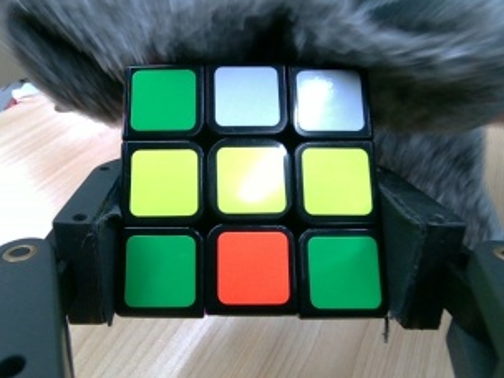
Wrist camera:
Question: For the colour cube at pixel (x=252, y=241), the stationary target, which direction must the grey cloth at pixel (x=471, y=22) be moved horizontally in the image?
Answer: left

Question: Down or up in the picture: which way must the colour cube at pixel (x=252, y=241) go to end up at the grey cloth at pixel (x=471, y=22)?
Answer: up

Question: Does the colour cube at pixel (x=252, y=241) measure over 11 cm across? Answer yes or no.
Answer: no

